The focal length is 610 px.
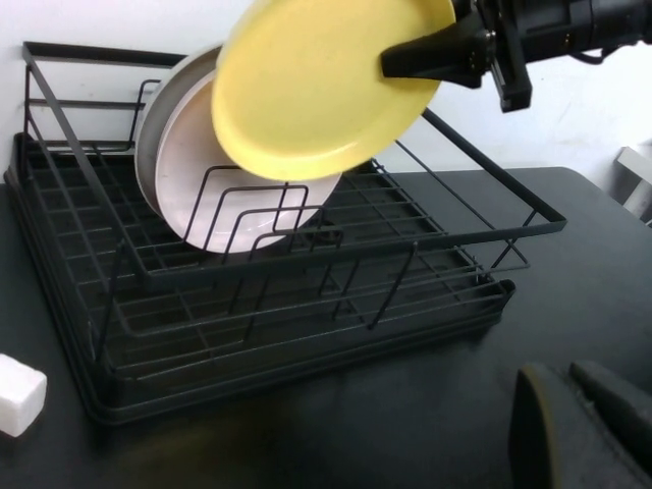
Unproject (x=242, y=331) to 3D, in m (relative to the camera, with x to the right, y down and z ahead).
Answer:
(-0.065, 0.065, 0.506)

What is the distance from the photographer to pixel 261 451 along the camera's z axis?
1.408 feet

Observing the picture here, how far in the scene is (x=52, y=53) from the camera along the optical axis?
541mm

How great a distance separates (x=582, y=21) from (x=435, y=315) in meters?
0.304

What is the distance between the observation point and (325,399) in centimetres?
48.7

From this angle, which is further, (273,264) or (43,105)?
(43,105)

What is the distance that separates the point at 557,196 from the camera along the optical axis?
3.318ft

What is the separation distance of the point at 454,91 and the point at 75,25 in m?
0.512

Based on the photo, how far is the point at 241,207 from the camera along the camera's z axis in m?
0.562

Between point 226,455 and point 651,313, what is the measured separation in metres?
0.606

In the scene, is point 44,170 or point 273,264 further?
point 44,170

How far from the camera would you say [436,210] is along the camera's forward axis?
0.814 meters

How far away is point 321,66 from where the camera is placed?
43.3cm

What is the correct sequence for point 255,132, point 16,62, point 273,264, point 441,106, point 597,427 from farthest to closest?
1. point 441,106
2. point 16,62
3. point 255,132
4. point 273,264
5. point 597,427

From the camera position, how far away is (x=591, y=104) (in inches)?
41.67

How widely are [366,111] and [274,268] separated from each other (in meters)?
0.165

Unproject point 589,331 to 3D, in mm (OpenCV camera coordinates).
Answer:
(301, 89, 701)

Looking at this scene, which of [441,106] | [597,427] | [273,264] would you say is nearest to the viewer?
[597,427]

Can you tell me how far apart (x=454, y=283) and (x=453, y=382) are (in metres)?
0.145

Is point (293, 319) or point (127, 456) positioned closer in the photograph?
point (127, 456)

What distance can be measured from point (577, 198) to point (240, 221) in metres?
0.686

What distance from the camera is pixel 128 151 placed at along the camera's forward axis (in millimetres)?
651

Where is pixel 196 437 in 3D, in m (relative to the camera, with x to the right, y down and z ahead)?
(-0.086, 0.126, 0.423)
